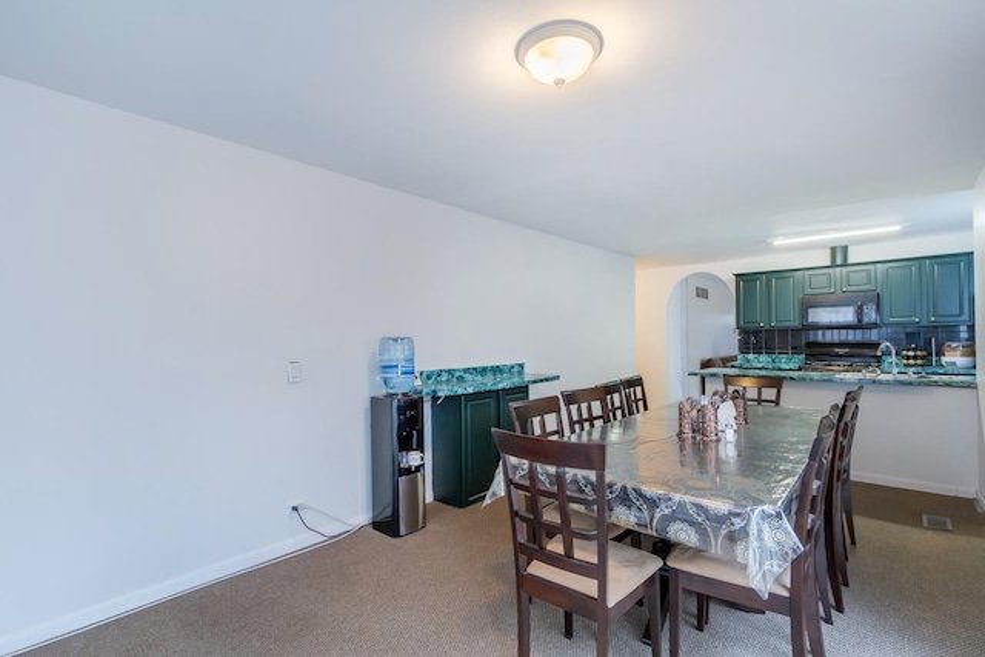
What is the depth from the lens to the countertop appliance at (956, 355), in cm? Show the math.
Opposite edges: (941, 355), (975, 355)
Actual size across the line of sight ≈ 36.9 cm
Size in the image = 975 - 941 = 34 px
Focal length ≈ 490 px
Depth = focal length * actual size / size in the image = 490 * 36.9 / 34 = 531.8 cm
